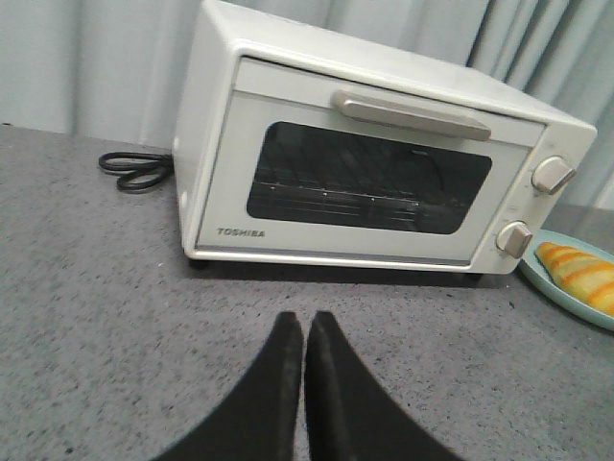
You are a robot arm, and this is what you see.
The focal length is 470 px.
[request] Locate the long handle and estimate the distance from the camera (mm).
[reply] (412, 115), 362 millimeters
